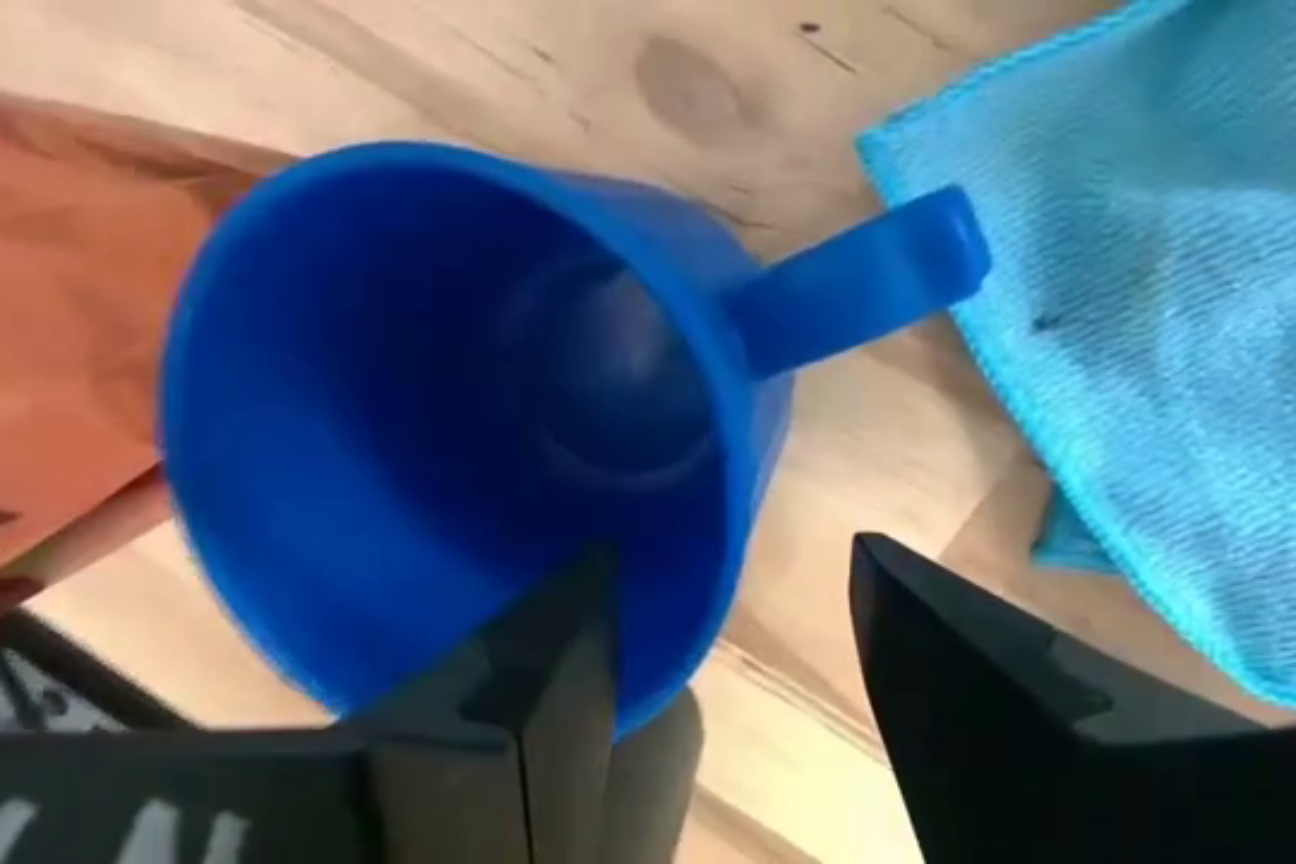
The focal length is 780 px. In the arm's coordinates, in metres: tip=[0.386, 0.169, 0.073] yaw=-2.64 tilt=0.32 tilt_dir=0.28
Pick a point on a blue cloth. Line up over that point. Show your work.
Blue cloth: at (1234, 339)
Spot straight below the gripper: (747, 566)
Offset right in the picture ≈ 0.077 m
Offset up in the picture ≈ 0.024 m
Picture right, in the arm's axes = (cos(yaw), sin(yaw)) = (cos(-2.64), sin(-2.64)) = (-0.877, -0.481)
Picture up, in the arm's axes = (-sin(yaw), cos(yaw)) = (0.481, -0.877)
Move = offset right * picture right + offset up * picture up = 0.077 * (-0.877, -0.481) + 0.024 * (0.481, -0.877) = (-0.056, -0.058) m
New position = tip + move = (0.386, 0.169) + (-0.056, -0.058) = (0.330, 0.111) m
Length of the move = sqrt((-0.056)^2 + (-0.058)^2) = 0.081 m
Lined up before the move (within 0.02 m)? 0.081 >= 0.02, so no
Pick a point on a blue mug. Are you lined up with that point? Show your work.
Blue mug: at (454, 418)
Spot straight below the gripper: (747, 566)
Offset right in the picture ≈ -0.075 m
Offset up in the picture ≈ 0.003 m
Picture right, in the arm's axes = (cos(yaw), sin(yaw)) = (cos(-2.64), sin(-2.64)) = (-0.877, -0.481)
Picture up, in the arm's axes = (-sin(yaw), cos(yaw)) = (0.481, -0.877)
Move = offset right * picture right + offset up * picture up = -0.075 * (-0.877, -0.481) + 0.003 * (0.481, -0.877) = (0.067, 0.033) m
New position = tip + move = (0.386, 0.169) + (0.067, 0.033) = (0.453, 0.202) m
Length of the move = sqrt(0.067^2 + 0.033^2) = 0.075 m
Lined up (within 0.02 m)? 0.075 >= 0.02, so no
